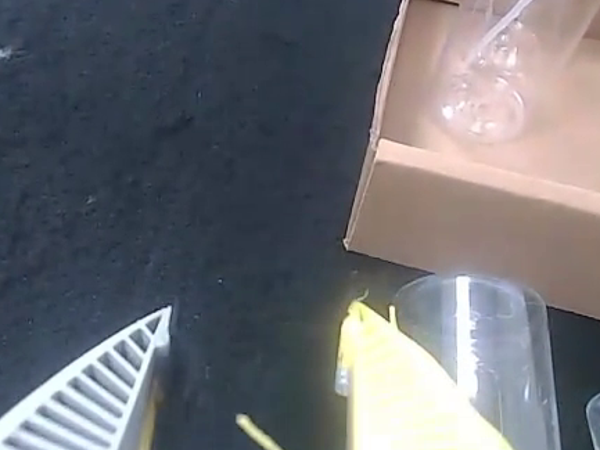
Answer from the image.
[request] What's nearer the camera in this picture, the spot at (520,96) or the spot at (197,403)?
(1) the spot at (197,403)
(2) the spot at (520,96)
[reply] 1
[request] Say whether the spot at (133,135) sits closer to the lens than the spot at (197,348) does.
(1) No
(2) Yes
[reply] 1
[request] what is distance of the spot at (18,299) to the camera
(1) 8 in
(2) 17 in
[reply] 1
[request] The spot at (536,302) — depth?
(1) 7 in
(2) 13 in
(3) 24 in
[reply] 1
